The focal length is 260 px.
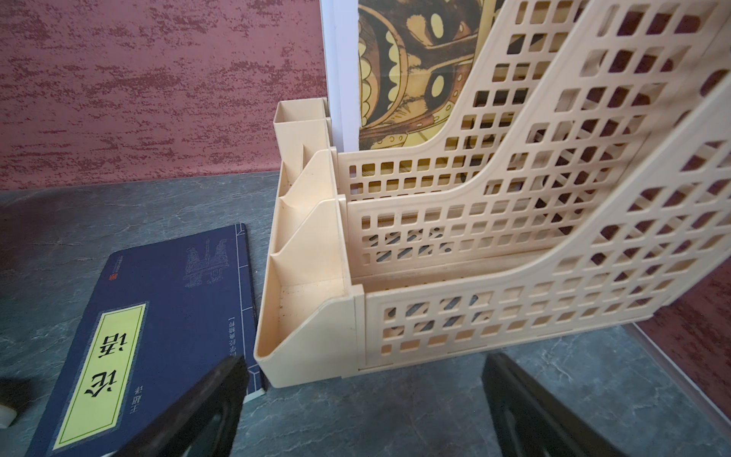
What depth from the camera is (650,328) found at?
0.22m

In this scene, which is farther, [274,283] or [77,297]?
[77,297]

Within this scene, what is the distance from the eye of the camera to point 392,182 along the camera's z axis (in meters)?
0.29

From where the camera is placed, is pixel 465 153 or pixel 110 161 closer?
pixel 465 153

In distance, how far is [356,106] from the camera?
0.852 feet

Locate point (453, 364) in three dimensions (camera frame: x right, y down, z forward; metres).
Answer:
(0.071, 0.100, 0.197)

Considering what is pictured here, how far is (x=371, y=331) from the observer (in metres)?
0.15

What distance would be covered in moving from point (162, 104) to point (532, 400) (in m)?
0.50

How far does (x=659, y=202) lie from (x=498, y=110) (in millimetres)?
153

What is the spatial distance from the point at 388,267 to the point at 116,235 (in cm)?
33.8

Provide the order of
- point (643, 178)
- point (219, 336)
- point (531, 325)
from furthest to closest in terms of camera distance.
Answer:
point (219, 336) > point (531, 325) > point (643, 178)

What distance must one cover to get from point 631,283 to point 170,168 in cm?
58.0

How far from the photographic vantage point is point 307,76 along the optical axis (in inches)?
14.93

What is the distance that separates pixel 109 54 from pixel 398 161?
39.9cm

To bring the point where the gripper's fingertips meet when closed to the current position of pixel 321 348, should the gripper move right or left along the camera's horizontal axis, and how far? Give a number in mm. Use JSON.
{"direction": "left", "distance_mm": 25}

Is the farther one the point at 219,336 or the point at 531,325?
the point at 219,336

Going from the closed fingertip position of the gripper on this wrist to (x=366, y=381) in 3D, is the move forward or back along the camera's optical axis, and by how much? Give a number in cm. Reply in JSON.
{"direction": "forward", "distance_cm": 9.4}

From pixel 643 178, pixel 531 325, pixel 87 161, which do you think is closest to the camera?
pixel 643 178

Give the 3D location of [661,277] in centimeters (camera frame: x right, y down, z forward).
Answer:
(20.7, 3.3, 17.6)

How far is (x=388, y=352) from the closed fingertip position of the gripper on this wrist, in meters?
0.09

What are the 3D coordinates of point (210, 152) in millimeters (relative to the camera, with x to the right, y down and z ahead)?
(-249, -113, 424)

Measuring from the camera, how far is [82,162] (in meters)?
0.40

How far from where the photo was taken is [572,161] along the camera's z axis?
213 millimetres

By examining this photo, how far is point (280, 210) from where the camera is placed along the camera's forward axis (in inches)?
10.71

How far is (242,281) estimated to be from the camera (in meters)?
0.26

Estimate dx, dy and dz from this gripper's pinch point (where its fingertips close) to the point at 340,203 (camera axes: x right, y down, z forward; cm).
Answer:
(-1.6, -6.6, 10.0)

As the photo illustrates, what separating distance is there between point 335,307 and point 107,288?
0.865ft
